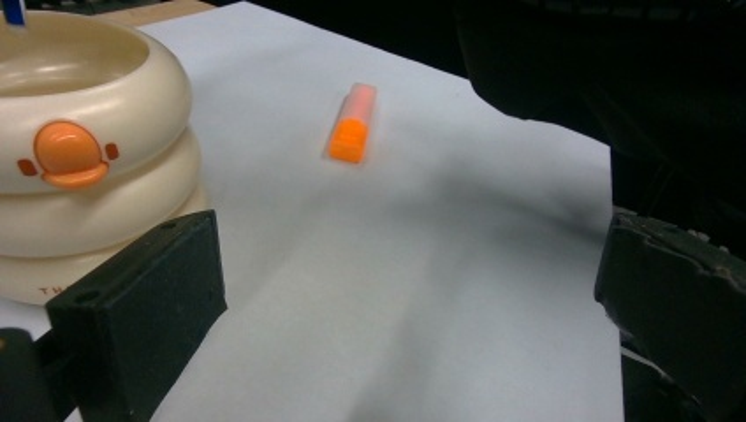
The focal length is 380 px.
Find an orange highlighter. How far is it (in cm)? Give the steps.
Pixel: (349, 141)
Edge pixels: (339, 119), (368, 125)
Apparent size = sqrt((368 - 339)^2 + (125 - 119)^2) = 30 px
Real size ≈ 2.4 cm
Depth = focal length * real size / apparent size = 380 * 2.4 / 30 = 30.4 cm
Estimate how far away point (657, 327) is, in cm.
7.2
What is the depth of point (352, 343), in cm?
18.5
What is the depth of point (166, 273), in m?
0.069
